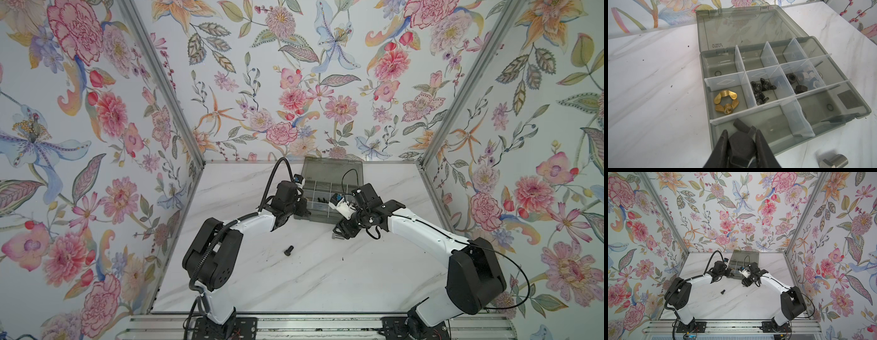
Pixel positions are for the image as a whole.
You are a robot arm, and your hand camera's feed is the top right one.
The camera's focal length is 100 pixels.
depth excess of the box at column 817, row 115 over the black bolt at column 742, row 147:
14 cm
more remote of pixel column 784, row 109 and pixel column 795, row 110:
pixel column 784, row 109
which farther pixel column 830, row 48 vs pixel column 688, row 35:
pixel column 830, row 48
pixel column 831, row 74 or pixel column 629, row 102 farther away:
pixel column 831, row 74
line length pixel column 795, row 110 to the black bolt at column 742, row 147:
14 cm
